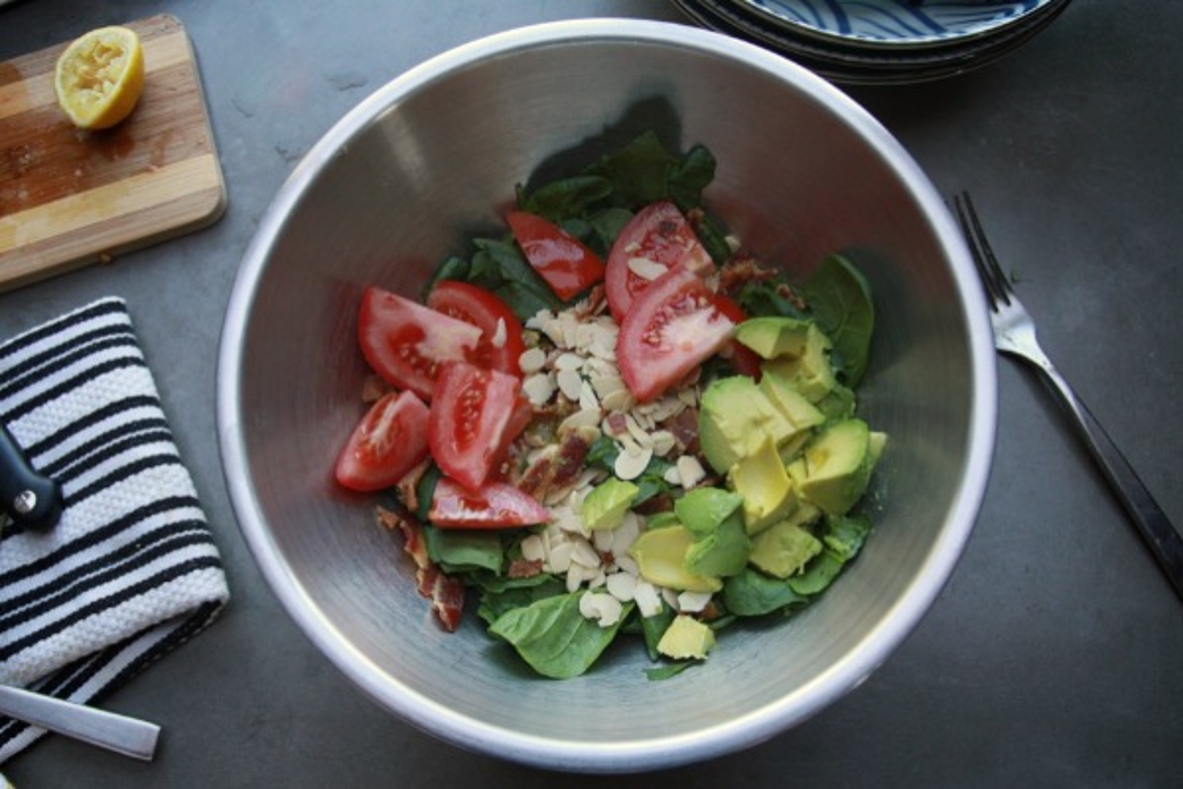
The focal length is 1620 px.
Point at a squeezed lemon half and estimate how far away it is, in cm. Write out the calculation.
Location: (101, 77)
Edge pixels: (75, 125), (125, 28)
Apparent size = sqrt((125 - 75)^2 + (125 - 28)^2) = 109 px
Physical size ≈ 4.9 cm
Distance from the camera = focal length * physical size / apparent size = 1620 * 4.9 / 109 = 72.8 cm
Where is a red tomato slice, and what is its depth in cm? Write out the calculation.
Location: (669, 332)
Edge pixels: (629, 389), (704, 281)
Apparent size = sqrt((704 - 629)^2 + (389 - 281)^2) = 131 px
Physical size ≈ 5.3 cm
Distance from the camera = focal length * physical size / apparent size = 1620 * 5.3 / 131 = 65.5 cm
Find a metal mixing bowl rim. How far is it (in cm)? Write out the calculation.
Location: (655, 746)
Edge pixels: (253, 243), (933, 592)
Apparent size = sqrt((933 - 253)^2 + (592 - 243)^2) = 764 px
Physical size ≈ 27.4 cm
Distance from the camera = focal length * physical size / apparent size = 1620 * 27.4 / 764 = 58.1 cm
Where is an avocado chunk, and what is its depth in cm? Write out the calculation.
Location: (738, 421)
Edge pixels: (698, 440), (773, 405)
Apparent size = sqrt((773 - 698)^2 + (440 - 405)^2) = 83 px
Physical size ≈ 3.2 cm
Distance from the camera = focal length * physical size / apparent size = 1620 * 3.2 / 83 = 62.5 cm
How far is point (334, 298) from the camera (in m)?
0.65
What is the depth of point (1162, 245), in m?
0.73
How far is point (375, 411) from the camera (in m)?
0.66
